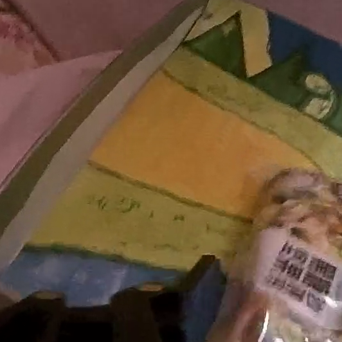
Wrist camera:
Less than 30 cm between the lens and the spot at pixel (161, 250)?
yes
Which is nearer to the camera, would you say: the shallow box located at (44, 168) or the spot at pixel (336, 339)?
the spot at pixel (336, 339)
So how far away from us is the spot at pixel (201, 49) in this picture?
30.2 cm
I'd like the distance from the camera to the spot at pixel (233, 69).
29.8 cm
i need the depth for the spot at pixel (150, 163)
22.8 cm
